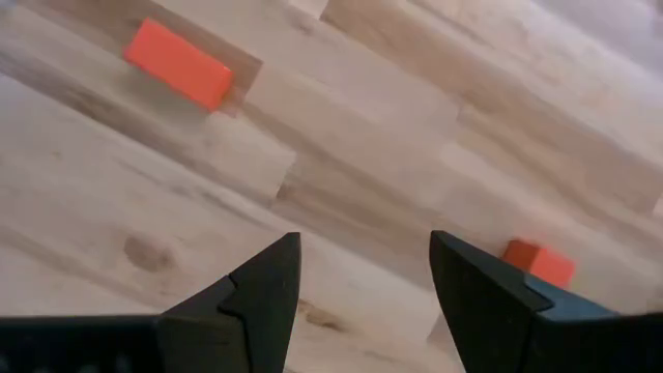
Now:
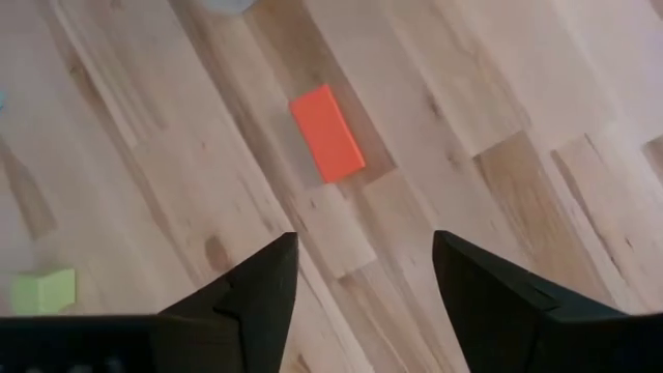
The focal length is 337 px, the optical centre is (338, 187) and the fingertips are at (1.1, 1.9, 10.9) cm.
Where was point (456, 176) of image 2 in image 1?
[315, 40]
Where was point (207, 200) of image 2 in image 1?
[98, 206]
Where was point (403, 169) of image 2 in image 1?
[269, 62]
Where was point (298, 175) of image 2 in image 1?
[179, 124]
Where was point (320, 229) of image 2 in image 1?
[229, 161]
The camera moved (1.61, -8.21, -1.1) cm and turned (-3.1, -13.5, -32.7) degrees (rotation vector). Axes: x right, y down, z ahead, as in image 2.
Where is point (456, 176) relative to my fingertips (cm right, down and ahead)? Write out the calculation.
In image 1: (315, 40)
Lens distortion: small
Corrected for the turn = (315, 40) rotated by (3.1, 13.5, 32.7) degrees = (486, 47)
Disparity in y = 47 − 176 = -129 px
Pixels from centre = 47 − 187 = -140 px
Depth = (focal length × move down − pixels from centre × move ahead) ÷ disparity = (337 × (-8.21) − (-140) × (-1.1)) ÷ (-129) = (-2766.77 − 154) ÷ (-129) = -2920.77 ÷ (-129) = 22.6 cm
Right of the camera = (x − centre x) × depth ÷ focal length = (456 − 338) × 22.6 ÷ 337 = 7.9 cm
Down from the camera = (y − centre y) × depth ÷ focal length = (176 − 187) × 22.6 ÷ 337 = -0.7 cm
Offset = (right, down, depth) − fingertips = (7.9, -0.7, 22.6) − (1.1, 1.9, 10.9) = (6.8, -2.6, 11.7) cm
Would closing now pinch that exact spot? no
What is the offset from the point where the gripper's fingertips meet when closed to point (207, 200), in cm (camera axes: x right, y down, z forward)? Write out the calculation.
In image 1: (98, 206)
Lens distortion: small
Corrected for the turn = (98, 206) rotated by (3.1, 13.5, 32.7) degrees = (226, 90)
Disparity in y = 90 − 200 = -110 px
Pixels from centre = 90 − 187 = -97 px
Depth = (focal length × move down − pixels from centre × move ahead) ÷ disparity = (337 × (-8.21) − (-97) × (-1.1)) ÷ (-110) = (-2766.77 − 106.7) ÷ (-110) = -2873.47 ÷ (-110) = 26.1 cm
Right of the camera = (x − centre x) × depth ÷ focal length = (207 − 338) × 26.1 ÷ 337 = -10.1 cm
Down from the camera = (y − centre y) × depth ÷ focal length = (200 − 187) × 26.1 ÷ 337 = 1.0 cm
Offset = (right, down, depth) − fingertips = (-10.1, 1.0, 26.1) − (1.1, 1.9, 10.9) = (-11.2, -0.9, 15.2) cm
Would closing now pinch that exact spot? no
